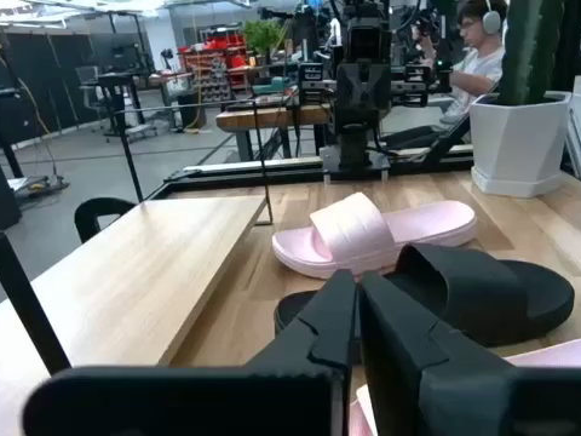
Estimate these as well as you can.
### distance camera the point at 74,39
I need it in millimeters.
Looks like 5007 mm.

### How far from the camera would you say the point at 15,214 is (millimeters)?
Around 3430 mm.

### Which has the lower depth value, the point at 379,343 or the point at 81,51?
The point at 379,343, I think.

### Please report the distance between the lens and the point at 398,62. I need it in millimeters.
Looks like 569 mm.

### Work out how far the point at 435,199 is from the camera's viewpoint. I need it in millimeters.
Close to 602 mm.

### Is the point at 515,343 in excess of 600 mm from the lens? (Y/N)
N

